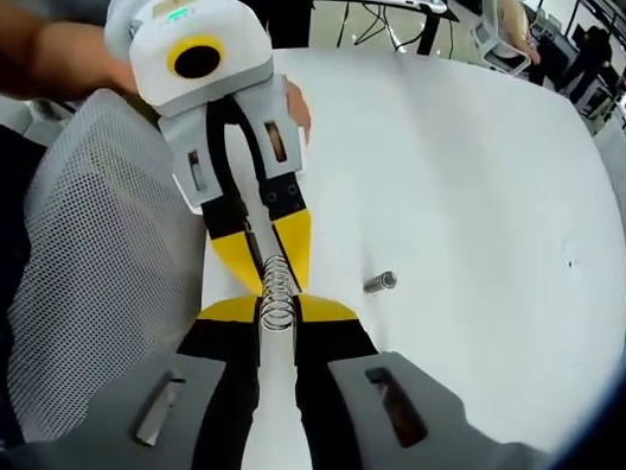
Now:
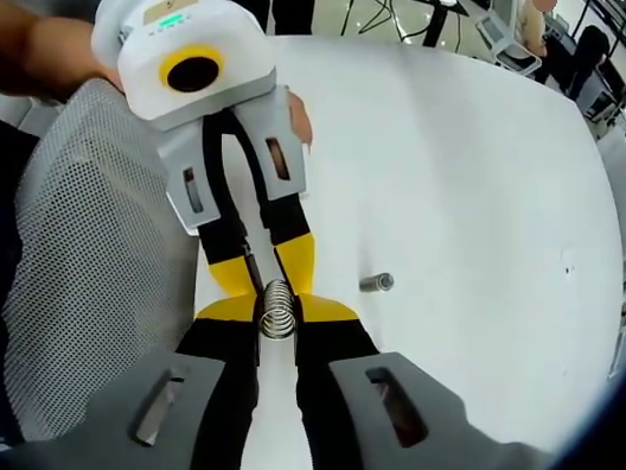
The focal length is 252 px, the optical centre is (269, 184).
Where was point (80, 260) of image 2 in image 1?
[87, 265]
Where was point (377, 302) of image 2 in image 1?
[382, 301]
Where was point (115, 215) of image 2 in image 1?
[122, 222]
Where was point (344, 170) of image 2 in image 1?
[344, 176]
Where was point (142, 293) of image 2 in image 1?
[149, 300]
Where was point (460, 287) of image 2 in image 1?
[463, 285]
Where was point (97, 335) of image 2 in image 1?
[104, 340]
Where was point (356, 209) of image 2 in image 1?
[357, 213]
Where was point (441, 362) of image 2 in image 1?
[448, 360]
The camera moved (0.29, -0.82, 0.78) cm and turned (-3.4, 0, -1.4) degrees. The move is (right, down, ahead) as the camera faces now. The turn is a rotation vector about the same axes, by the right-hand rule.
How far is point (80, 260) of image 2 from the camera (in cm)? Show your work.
Same point in image 1: (87, 265)
Lens distortion: too large to triangulate
Depth ≈ 15.4 cm
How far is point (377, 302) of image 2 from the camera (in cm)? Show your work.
Same point in image 1: (382, 301)
Lens distortion: too large to triangulate
Depth ≈ 21.4 cm
